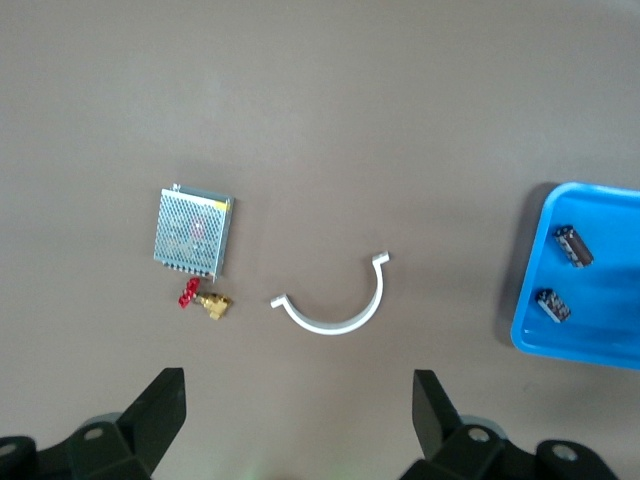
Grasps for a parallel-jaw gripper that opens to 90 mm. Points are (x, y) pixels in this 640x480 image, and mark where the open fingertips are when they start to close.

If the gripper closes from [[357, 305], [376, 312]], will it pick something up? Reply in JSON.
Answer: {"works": true}

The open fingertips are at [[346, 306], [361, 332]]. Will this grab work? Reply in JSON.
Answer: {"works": true}

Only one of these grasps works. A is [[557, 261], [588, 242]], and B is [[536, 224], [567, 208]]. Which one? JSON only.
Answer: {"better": "A", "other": "misses"}

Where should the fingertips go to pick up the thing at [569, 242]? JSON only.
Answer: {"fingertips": [[553, 253], [583, 236]]}

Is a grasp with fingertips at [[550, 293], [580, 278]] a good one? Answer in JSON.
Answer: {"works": false, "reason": "finger_hits_object"}

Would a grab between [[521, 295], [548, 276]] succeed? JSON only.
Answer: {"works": false, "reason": "slips"}

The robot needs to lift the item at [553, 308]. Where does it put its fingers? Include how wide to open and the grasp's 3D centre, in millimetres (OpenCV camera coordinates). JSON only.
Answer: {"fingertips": [[534, 312], [561, 292]], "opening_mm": 50, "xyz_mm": [348, 90, 596]}

